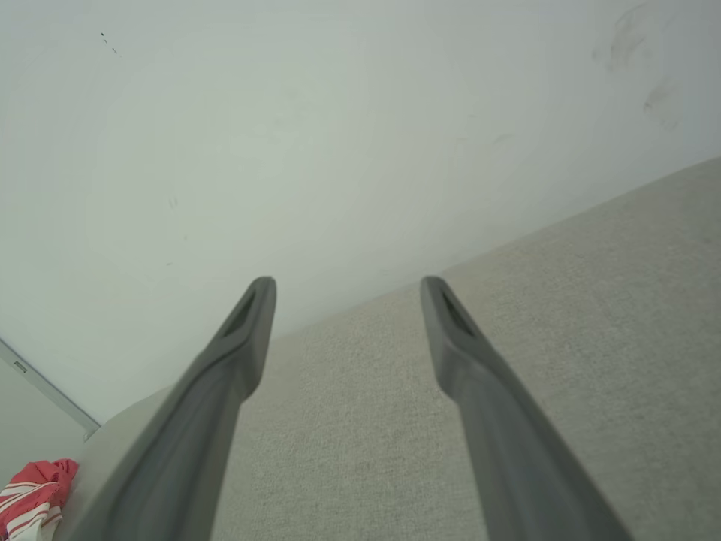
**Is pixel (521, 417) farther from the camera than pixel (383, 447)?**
No.

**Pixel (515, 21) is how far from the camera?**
19.2 inches.

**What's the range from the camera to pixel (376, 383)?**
13.3 inches.

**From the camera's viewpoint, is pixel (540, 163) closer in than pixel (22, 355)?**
Yes.

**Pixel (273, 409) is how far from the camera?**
15.2 inches.

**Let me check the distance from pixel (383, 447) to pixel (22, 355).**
44.1 inches.

